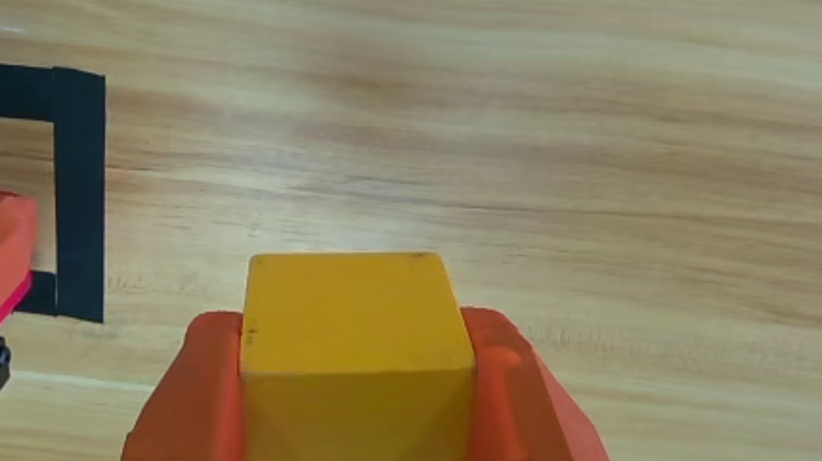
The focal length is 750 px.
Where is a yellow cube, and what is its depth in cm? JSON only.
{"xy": [360, 366], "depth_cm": 12.4}
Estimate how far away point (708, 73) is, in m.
0.268
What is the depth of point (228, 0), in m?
0.266
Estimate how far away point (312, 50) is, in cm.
27.2
